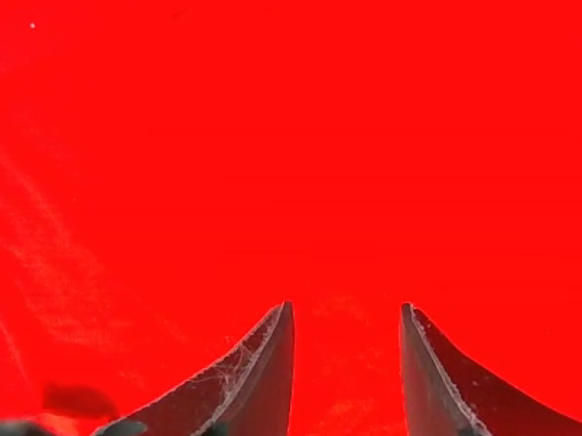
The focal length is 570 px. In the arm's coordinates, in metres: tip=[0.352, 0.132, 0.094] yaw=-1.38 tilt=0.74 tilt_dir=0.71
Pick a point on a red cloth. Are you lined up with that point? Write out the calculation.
Red cloth: at (520, 117)
Spot straight below the gripper: (433, 249)
Gap right in the image ≈ 0.030 m
Gap up in the image ≈ 0.050 m
Image right, in the arm's axes = (cos(yaw), sin(yaw)) = (cos(-1.38), sin(-1.38)) = (0.190, -0.982)
Image up, in the arm's axes = (-sin(yaw), cos(yaw)) = (0.982, 0.190)
Move = gap right × image right + gap up × image up = 0.030 × (0.190, -0.982) + 0.050 × (0.982, 0.190) = (0.055, -0.020) m
New position = tip + move = (0.352, 0.132) + (0.055, -0.020) = (0.407, 0.112) m
Distance to move = √(0.055² + (-0.020)²) = 0.059 m
Lined up (within 0.02 m)? 0.059 ≥ 0.02, so no
